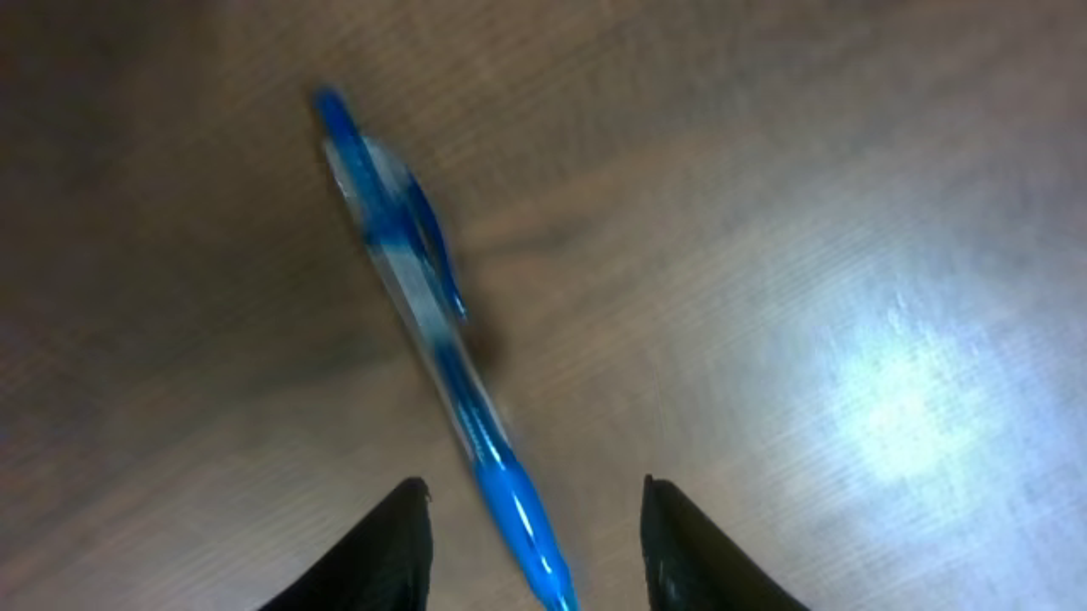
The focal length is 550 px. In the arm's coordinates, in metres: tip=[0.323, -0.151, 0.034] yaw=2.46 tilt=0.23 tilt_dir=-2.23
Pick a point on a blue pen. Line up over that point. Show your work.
Blue pen: at (382, 194)
Going straight down, the gripper lands at: (539, 405)
Error right in the image ≈ -0.037 m
Error up in the image ≈ 0.051 m
Image right, in the arm's axes = (cos(yaw), sin(yaw)) = (cos(2.46), sin(2.46)) = (-0.777, 0.630)
Image up, in the arm's axes = (-sin(yaw), cos(yaw)) = (-0.630, -0.777)
Move = error right × image right + error up × image up = -0.037 × (-0.777, 0.630) + 0.051 × (-0.630, -0.777) = (-0.003, -0.063) m
Goal = tip + move = (0.323, -0.151) + (-0.003, -0.063) = (0.320, -0.214) m
Length of the move = √((-0.003)² + (-0.063)²) = 0.063 m
Already lined up (within 0.02 m)? 0.063 ≥ 0.02, so no
